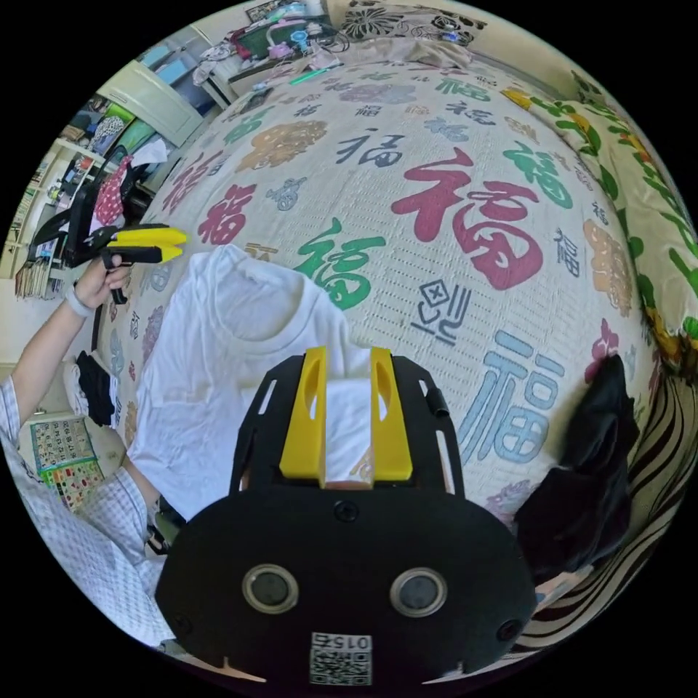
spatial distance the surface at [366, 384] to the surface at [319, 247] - 15.4 cm
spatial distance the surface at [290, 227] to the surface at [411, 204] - 14.2 cm
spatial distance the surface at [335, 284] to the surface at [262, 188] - 20.2 cm
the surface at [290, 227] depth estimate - 21.3 cm
